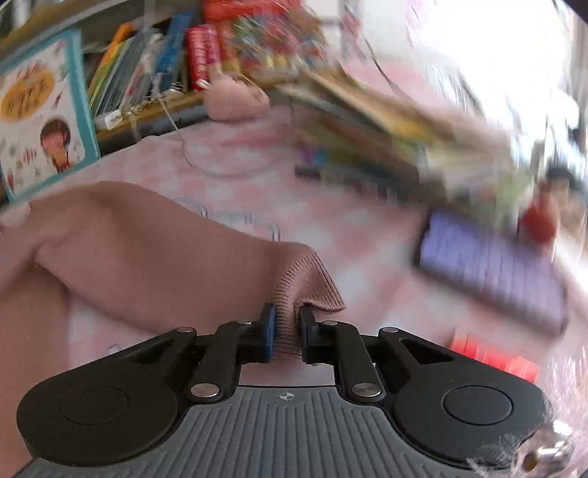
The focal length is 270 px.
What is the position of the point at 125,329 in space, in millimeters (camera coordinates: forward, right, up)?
(164, -112, -60)

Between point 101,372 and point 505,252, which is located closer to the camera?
point 101,372

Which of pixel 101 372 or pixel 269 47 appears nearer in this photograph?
pixel 101 372

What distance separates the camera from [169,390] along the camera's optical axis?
0.174 ft

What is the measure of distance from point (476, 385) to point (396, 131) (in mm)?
207

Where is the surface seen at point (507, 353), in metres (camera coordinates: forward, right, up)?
(0.135, 0.159, -0.078)

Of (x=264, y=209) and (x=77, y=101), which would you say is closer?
(x=264, y=209)

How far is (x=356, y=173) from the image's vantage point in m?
0.27

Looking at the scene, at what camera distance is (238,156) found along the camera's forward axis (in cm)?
32.8

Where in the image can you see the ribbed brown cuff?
[304,287]

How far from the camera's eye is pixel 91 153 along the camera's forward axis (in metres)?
0.39

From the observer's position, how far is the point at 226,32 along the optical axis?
0.46 m

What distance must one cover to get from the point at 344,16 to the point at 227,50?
261 mm

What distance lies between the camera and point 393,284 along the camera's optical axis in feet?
0.62

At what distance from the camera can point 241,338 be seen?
0.09 m

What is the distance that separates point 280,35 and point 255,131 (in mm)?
240

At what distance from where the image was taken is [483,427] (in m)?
0.04

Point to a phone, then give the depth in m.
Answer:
(488, 272), 0.176 m

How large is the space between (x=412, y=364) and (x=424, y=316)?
4.85 inches

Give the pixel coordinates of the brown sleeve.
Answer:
(146, 257)
